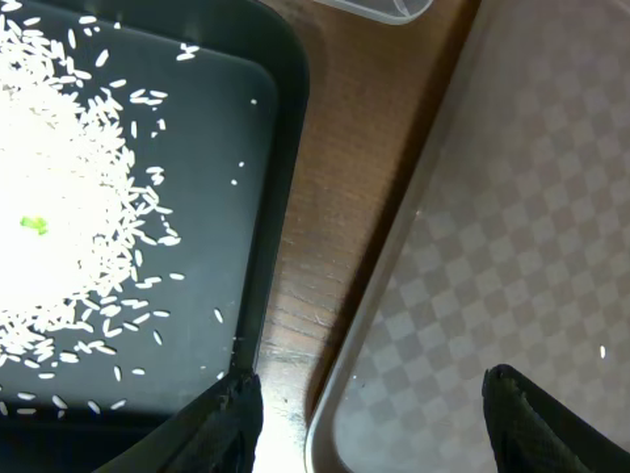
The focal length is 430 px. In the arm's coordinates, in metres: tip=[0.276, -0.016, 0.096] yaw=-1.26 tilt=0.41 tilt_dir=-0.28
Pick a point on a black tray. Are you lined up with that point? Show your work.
Black tray: at (232, 109)
Going straight down, the gripper lands at: (312, 284)
Offset right in the picture ≈ -0.033 m
Offset up in the picture ≈ 0.076 m
Picture right, in the arm's axes = (cos(yaw), sin(yaw)) = (cos(-1.26), sin(-1.26)) = (0.306, -0.952)
Picture up, in the arm's axes = (-sin(yaw), cos(yaw)) = (0.952, 0.306)
Move = offset right × picture right + offset up × picture up = -0.033 × (0.306, -0.952) + 0.076 × (0.952, 0.306) = (0.062, 0.055) m
New position = tip + move = (0.276, -0.016) + (0.062, 0.055) = (0.338, 0.039) m
Length of the move = √(0.062² + 0.055²) = 0.083 m
Lined up (within 0.02 m)? 0.083 ≥ 0.02, so no
